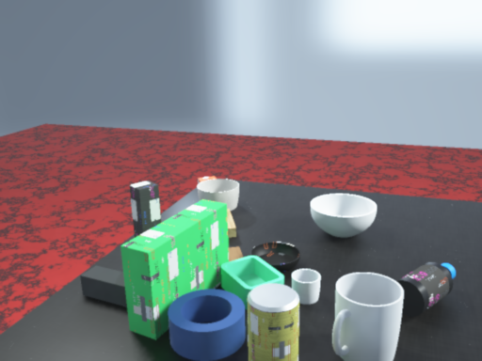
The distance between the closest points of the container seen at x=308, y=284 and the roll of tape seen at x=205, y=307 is 11.1cm.
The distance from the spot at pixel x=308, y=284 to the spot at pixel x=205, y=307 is 17.3cm.
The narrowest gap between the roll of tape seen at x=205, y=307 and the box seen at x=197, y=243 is 0.7cm.
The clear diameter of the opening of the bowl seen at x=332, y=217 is 13.3cm.
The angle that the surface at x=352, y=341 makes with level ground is 87 deg.
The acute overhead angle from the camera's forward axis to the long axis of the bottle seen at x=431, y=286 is 50 deg.
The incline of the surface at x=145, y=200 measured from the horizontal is 89 deg.
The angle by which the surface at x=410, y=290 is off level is 89 deg.
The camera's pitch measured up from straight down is 72 deg.
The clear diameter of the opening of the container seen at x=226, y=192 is 10.3cm.
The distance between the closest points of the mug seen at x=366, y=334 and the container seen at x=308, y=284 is 9.2cm.
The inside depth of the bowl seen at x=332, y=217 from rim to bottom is 5.6cm.
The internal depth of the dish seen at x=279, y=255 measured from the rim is 2.0cm.
